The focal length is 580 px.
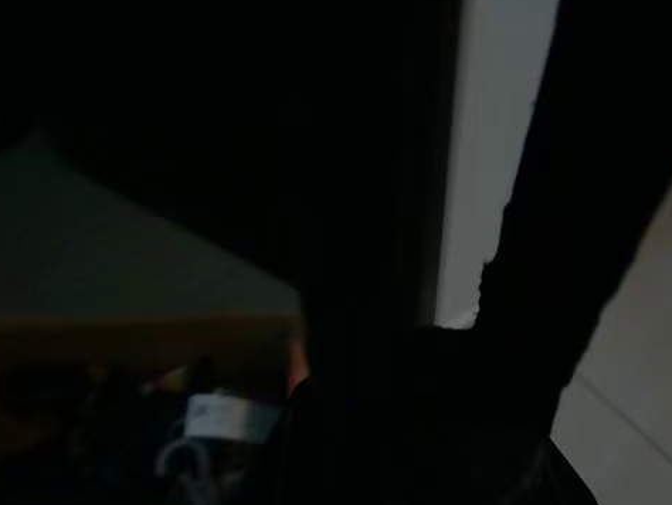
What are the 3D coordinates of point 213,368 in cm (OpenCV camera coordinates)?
(-17.3, 16.3, 80.3)

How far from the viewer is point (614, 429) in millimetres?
780

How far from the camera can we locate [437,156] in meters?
0.69

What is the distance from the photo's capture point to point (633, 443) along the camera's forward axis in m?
0.76

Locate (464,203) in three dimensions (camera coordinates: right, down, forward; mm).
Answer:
(168, -64, 749)

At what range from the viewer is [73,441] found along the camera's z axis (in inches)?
28.32

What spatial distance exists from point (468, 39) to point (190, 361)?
547 millimetres

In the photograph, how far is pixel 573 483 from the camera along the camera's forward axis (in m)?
0.07

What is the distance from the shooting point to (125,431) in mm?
717

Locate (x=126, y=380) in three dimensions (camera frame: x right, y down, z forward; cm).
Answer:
(-28.7, 17.6, 78.1)

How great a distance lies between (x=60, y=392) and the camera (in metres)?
0.77

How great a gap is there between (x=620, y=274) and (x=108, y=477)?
29.01 inches

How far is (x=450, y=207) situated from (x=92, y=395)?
1.756 feet

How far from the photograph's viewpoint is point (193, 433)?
27.37 inches

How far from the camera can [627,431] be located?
773 mm
